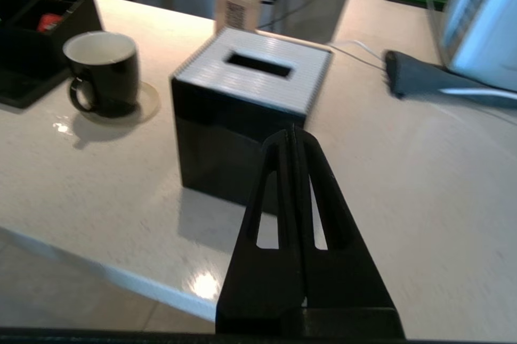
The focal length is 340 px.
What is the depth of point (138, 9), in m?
0.73
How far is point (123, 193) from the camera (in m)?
0.39
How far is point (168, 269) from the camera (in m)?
0.33
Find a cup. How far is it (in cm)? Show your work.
Position in the image: (104, 72)
Opposite edges: (98, 31), (105, 116)
Span in the image = sqrt((105 - 98)^2 + (116 - 31)^2) = 85 px
Actual span: about 11.7 cm
Depth = focal length * actual span / span in the image = 340 * 11.7 / 85 = 46.8 cm
